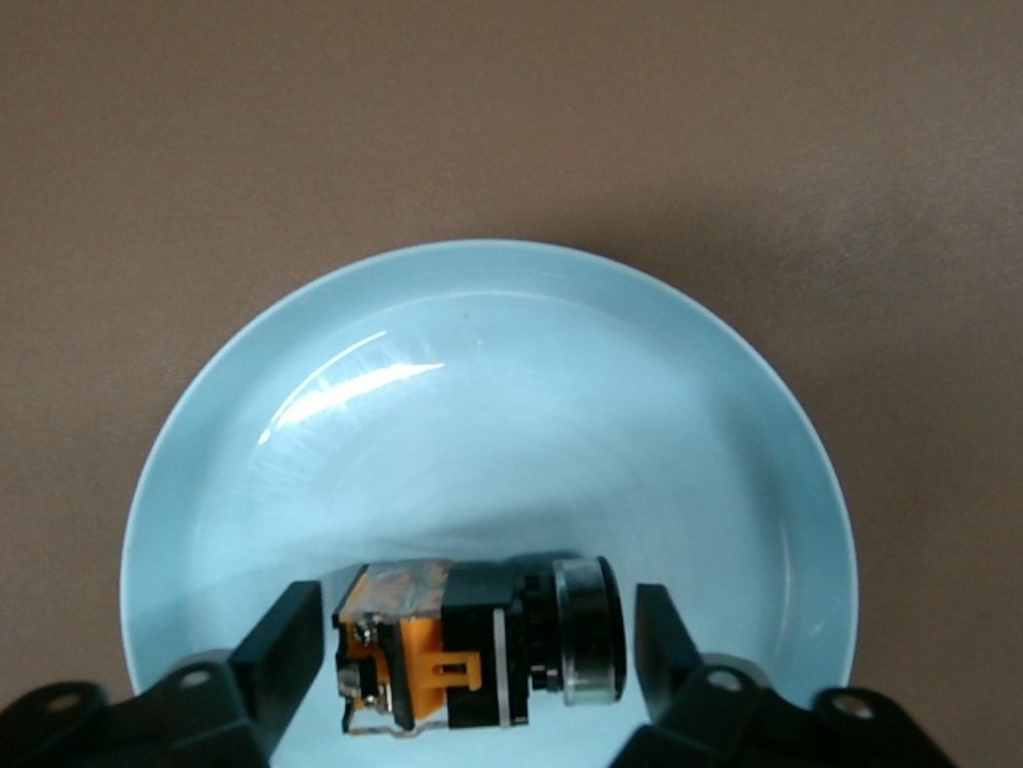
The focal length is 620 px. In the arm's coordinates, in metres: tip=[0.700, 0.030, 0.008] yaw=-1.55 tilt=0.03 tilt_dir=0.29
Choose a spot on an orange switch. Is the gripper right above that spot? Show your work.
Orange switch: pixel (472, 645)
Where the gripper would land: (477, 625)
Error right in the picture ≈ 0.001 m
Error up in the picture ≈ 0.007 m (measured parallel to the ground, though from here the point appears below the landing spot)
Picture right, in the arm's axes = (cos(yaw), sin(yaw)) = (cos(-1.55), sin(-1.55)) = (0.021, -1.000)
Picture up, in the arm's axes = (-sin(yaw), cos(yaw)) = (1.000, 0.021)
Move = error right × picture right + error up × picture up = 0.001 × (0.021, -1.000) + 0.007 × (1.000, 0.021) = (0.007, -0.001) m
New position = tip + move = (0.700, 0.030) + (0.007, -0.001) = (0.707, 0.029) m
Distance to move = √(0.007² + (-0.001)²) = 0.007 m
Lined up (within 0.02 m)? 0.007 < 0.02, so yes
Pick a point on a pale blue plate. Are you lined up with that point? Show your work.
Pale blue plate: pixel (478, 400)
Where the gripper would land: (477, 625)
Error right in the picture ≈ 0.002 m
Error up in the picture ≈ 0.060 m
Picture right, in the arm's axes = (cos(yaw), sin(yaw)) = (cos(-1.55), sin(-1.55)) = (0.021, -1.000)
Picture up, in the arm's axes = (-sin(yaw), cos(yaw)) = (1.000, 0.021)
Move = error right × picture right + error up × picture up = 0.002 × (0.021, -1.000) + 0.060 × (1.000, 0.021) = (0.060, -0.001) m
New position = tip + move = (0.700, 0.030) + (0.060, -0.001) = (0.760, 0.029) m
Distance to move = √(0.060² + (-0.001)²) = 0.060 m
Lined up (within 0.02 m)? 0.060 ≥ 0.02, so no
